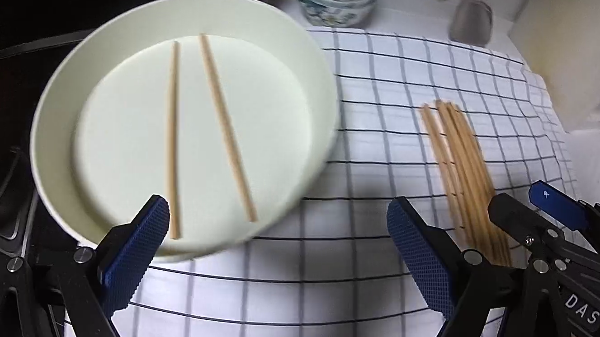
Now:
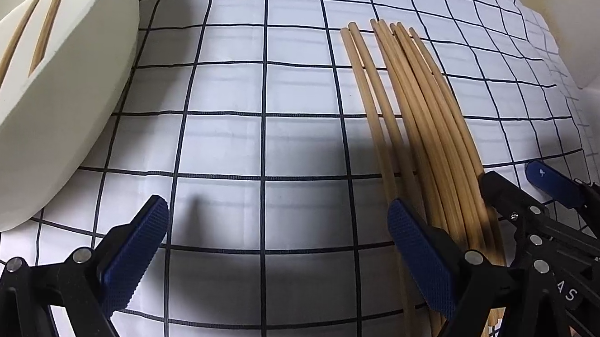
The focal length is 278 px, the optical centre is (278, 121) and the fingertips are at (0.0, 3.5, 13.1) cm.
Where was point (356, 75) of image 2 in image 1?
[431, 139]
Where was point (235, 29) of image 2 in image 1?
[360, 105]
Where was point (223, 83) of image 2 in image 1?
[365, 144]
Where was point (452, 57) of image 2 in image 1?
[479, 123]
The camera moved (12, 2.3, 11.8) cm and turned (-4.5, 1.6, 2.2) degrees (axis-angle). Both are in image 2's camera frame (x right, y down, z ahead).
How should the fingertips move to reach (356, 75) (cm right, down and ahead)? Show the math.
Match in image 1: (431, 139)
Lens distortion: too large to triangulate
Estimated depth ≈ 18.2 cm
Right of the camera ≈ 5.3 cm
Down from the camera ≈ -3.1 cm
Offset = (right, down, depth) − fingertips = (5.3, -3.1, 18.2) − (0.0, 3.5, 13.1) = (5.3, -6.6, 5.1) cm
Between the fingers? no
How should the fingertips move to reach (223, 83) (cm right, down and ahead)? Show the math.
Match in image 1: (365, 144)
Lens distortion: small
With the camera's turn undone = (365, 144) rotated by (4.5, -1.6, -2.2) degrees = (357, 119)
Disparity in x = 357 − 223 = 134 px
Pixels from centre = 357 − 278 = 79 px
Depth = (focal length × move right − pixels from centre × move ahead) / disparity = (278 × 12 − 79 × 11.8) / 134 = (3336 − 932.2) / 134 = 2403.8 / 134 = 17.9 cm
Right of the camera = (x − centre x) × depth / focal length = (223 − 278) × 17.9 / 278 = -3.5 cm
Down from the camera = (y − centre y) × depth / focal length = (83 − 121) × 17.9 / 278 = -2.4 cm
Offset = (right, down, depth) − fingertips = (-3.5, -2.4, 17.9) − (0.0, 3.5, 13.1) = (-3.5, -5.9, 4.8) cm
Between the fingers? no
